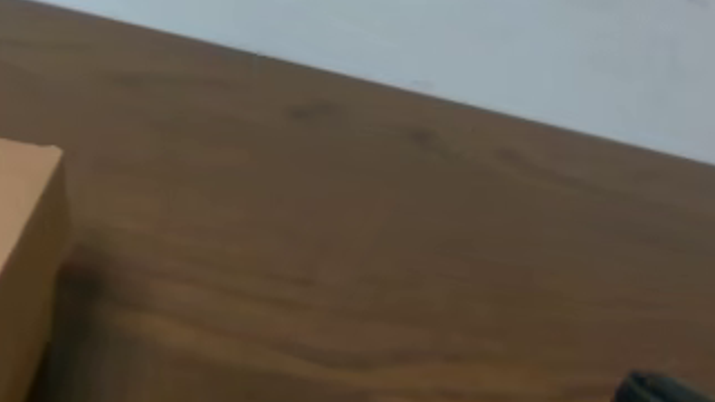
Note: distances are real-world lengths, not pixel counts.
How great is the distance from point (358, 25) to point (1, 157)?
1.339 feet

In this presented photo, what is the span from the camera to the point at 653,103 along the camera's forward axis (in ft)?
2.122

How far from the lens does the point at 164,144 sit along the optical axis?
0.460m

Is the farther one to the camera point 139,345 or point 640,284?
point 640,284

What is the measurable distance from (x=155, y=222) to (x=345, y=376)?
13.6 centimetres

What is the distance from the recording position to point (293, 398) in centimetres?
32.3

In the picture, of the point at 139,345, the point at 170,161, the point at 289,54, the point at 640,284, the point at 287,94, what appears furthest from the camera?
the point at 289,54

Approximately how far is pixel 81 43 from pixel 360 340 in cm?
34.1

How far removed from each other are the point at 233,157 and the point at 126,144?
0.070m

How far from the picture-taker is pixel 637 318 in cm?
45.1

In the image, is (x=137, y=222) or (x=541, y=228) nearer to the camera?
(x=137, y=222)

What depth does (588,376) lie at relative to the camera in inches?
15.59

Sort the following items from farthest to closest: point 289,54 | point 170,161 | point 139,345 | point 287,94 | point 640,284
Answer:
point 289,54 > point 287,94 > point 640,284 > point 170,161 > point 139,345

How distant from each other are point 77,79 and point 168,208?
0.159 meters

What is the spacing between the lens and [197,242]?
39.0 centimetres

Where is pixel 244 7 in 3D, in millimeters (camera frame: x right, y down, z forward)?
(-93, -159, 582)

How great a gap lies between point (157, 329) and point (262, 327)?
0.051 m

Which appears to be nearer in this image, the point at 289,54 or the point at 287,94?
the point at 287,94

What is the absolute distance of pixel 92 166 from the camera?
417 millimetres

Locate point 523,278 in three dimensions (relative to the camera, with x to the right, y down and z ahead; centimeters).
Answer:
(9.6, 4.5, 45.2)

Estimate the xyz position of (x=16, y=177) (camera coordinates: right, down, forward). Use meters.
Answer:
(-0.113, -0.008, 0.228)

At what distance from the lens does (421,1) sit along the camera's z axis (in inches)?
23.28

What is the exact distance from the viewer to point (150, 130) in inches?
18.42
